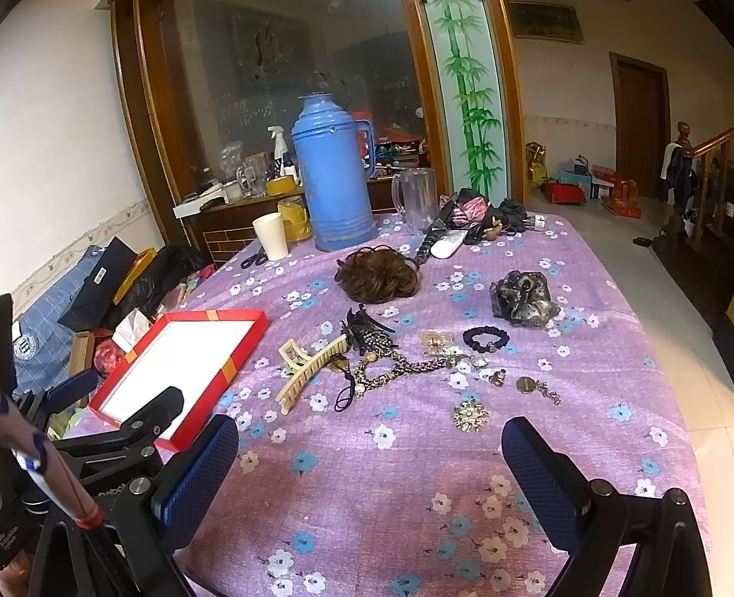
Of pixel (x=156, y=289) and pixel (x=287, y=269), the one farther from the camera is pixel (x=156, y=289).
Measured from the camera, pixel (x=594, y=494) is 57 mm away.
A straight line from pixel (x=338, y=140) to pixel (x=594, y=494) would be 686 mm long.
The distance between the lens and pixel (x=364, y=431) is 306 mm.
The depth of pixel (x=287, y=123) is 1139 mm.
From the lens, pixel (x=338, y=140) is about 611 mm away.
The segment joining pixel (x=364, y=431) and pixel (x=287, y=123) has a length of 1237 mm.
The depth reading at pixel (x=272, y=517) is 231 mm.
